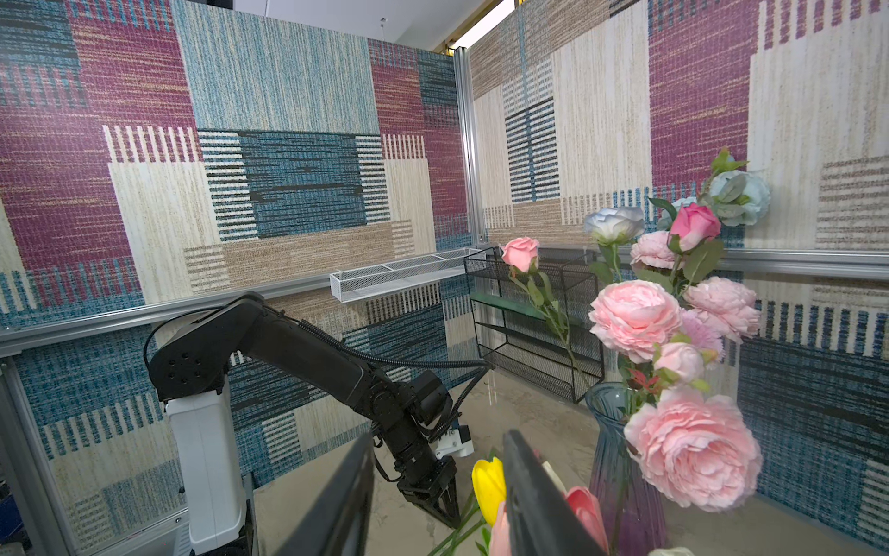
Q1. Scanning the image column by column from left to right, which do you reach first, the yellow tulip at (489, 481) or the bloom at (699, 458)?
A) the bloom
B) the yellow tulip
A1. B)

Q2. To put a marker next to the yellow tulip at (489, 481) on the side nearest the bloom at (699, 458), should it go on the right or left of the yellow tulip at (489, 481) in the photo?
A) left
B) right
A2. B)

